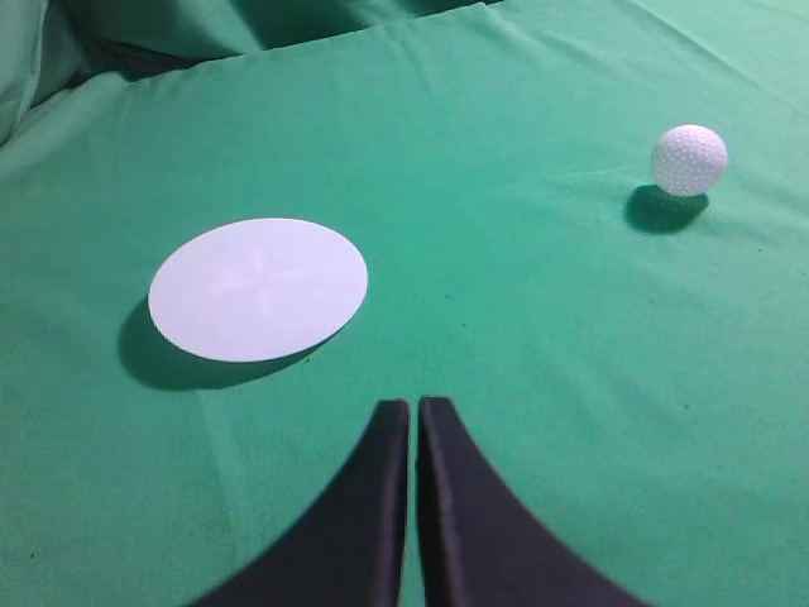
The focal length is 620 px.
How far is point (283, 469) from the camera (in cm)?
26.4
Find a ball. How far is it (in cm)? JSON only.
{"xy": [689, 159], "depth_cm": 34.8}
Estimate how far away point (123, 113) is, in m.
0.59
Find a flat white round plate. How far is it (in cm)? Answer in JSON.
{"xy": [259, 288], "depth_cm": 34.8}
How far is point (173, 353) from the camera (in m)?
0.33
